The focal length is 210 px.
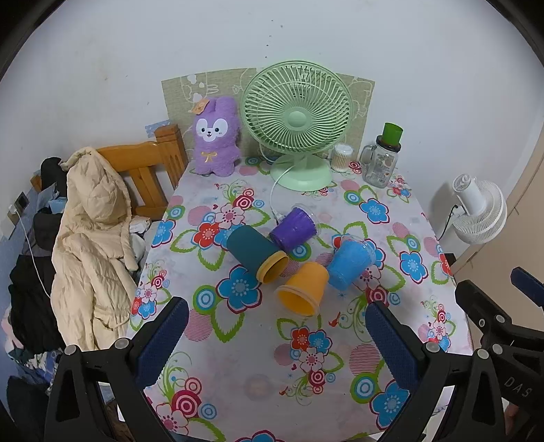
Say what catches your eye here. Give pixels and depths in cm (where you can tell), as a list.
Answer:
- purple plush rabbit (215, 139): 52.2 cm
- white floor fan (478, 211)
- green cap (392, 134): 45.7 cm
- orange cup (303, 288): 29.7 cm
- blue cup (349, 263): 34.0 cm
- teal cup (256, 253): 35.9 cm

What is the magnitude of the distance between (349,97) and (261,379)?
51.5 cm

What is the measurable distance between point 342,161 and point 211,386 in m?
0.631

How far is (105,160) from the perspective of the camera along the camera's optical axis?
0.571m

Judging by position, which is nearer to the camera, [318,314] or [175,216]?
[318,314]

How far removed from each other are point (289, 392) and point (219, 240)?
32.8 cm

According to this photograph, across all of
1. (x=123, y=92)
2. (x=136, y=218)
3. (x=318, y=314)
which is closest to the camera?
(x=318, y=314)

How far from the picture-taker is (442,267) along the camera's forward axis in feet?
1.265

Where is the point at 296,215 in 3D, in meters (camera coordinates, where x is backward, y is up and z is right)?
(-0.399, 0.010, 0.046)

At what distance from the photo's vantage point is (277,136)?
0.409m

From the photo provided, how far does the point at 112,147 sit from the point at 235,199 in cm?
51.2

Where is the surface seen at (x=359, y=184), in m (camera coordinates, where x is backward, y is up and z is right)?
(-0.576, 0.109, 0.254)

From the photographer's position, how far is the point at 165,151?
1.903 feet

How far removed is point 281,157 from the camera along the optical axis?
0.623 metres

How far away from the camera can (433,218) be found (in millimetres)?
862

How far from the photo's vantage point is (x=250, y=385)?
10.07 inches

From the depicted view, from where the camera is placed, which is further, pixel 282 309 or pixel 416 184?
pixel 416 184

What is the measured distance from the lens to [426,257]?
1.336 ft
